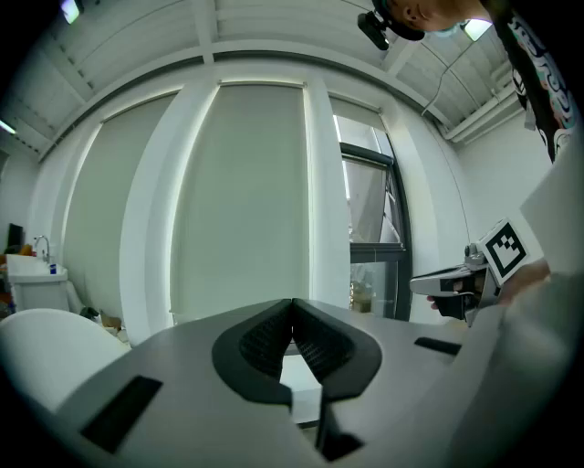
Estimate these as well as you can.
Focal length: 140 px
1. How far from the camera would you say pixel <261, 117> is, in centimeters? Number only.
85
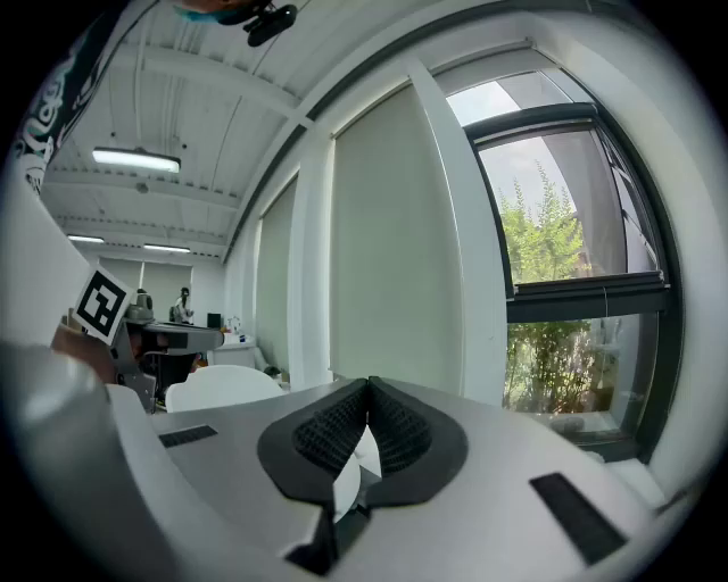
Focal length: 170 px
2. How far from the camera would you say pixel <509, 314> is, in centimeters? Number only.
52
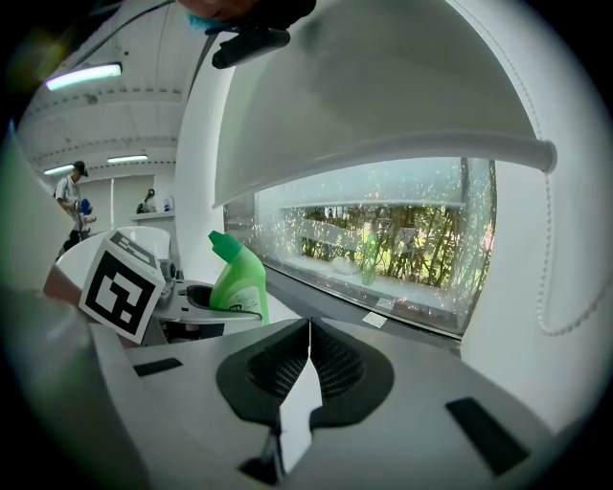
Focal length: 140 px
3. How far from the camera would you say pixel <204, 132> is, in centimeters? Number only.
47
